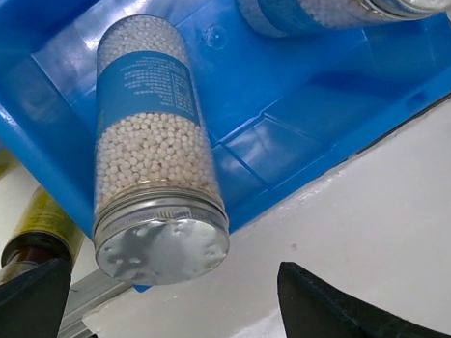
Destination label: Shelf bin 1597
How far are the gripper fingertips from the cap at <161, 245>, in cm?
Looks like 1.2 cm.

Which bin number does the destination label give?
Bin 1597

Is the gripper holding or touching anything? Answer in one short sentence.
No, the gripper is open and doesn't appear to be holding anything.

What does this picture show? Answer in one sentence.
A clear container full of small white beads, with a blue label and a metal lid, lies in a blue plastic tray beside a white surface, with dark gripper fingers at the bottom of the view.

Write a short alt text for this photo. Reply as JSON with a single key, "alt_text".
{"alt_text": "A clear jar of small white beads with a silver lid resting in a blue plastic tray, seen from above a gripper"}

